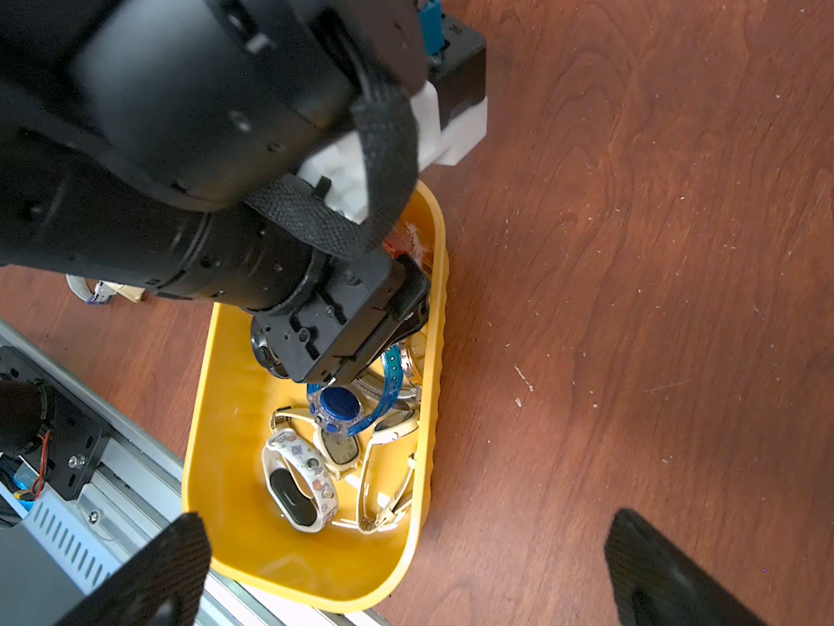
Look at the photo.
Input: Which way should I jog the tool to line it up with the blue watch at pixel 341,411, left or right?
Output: Left
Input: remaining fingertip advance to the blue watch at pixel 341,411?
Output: 14.9 cm
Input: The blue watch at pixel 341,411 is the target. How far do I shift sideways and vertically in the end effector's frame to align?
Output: Left 4.7 cm and down 9.1 cm
